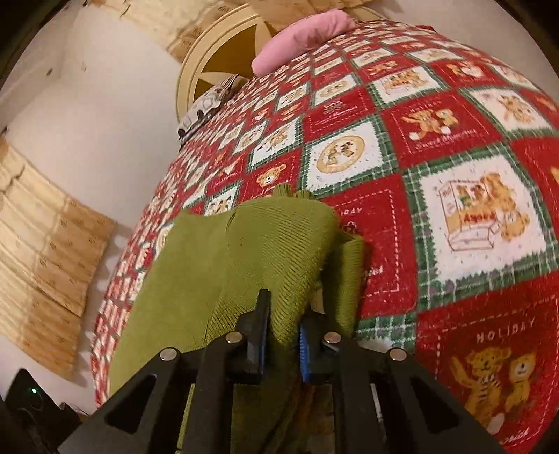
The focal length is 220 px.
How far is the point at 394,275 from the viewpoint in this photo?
0.333 feet

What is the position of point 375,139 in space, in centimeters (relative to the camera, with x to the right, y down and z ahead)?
(8.0, -8.7, 15.7)

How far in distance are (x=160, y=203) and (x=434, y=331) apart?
2.604 ft

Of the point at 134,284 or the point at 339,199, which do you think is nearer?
the point at 339,199

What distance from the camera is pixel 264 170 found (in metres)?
0.252

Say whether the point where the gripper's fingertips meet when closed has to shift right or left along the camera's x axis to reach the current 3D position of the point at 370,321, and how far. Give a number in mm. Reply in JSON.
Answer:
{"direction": "right", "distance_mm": 45}

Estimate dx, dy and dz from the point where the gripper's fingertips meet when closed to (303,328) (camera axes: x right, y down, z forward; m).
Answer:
(0.008, -0.001, -0.047)

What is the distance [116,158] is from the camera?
1533mm

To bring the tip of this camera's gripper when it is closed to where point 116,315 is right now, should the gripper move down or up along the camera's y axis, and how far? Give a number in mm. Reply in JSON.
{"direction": "down", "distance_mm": 188}

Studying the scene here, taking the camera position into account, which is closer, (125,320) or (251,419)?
(251,419)

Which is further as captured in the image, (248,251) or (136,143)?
(136,143)

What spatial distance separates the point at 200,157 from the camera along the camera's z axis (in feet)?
1.902

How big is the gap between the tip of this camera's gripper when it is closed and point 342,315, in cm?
4.0

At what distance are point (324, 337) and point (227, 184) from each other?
0.277 metres

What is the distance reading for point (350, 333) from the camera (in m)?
0.100

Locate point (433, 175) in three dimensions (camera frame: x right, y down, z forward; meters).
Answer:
(0.097, -0.042, 0.108)

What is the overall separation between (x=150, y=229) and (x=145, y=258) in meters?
0.144

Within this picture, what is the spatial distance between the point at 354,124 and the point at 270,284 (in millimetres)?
179

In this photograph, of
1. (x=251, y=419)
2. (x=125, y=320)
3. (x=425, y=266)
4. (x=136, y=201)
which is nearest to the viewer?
(x=251, y=419)

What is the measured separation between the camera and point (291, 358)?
8.5 cm

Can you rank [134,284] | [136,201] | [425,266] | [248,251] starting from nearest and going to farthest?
[425,266] → [248,251] → [134,284] → [136,201]

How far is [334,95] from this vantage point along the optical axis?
0.250m

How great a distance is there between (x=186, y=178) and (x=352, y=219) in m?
0.566

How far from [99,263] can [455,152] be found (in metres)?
2.135

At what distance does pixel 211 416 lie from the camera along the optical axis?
38 mm

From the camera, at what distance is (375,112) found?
0.173 m

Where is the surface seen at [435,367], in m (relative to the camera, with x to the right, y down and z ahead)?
(0.069, 0.056, 0.065)
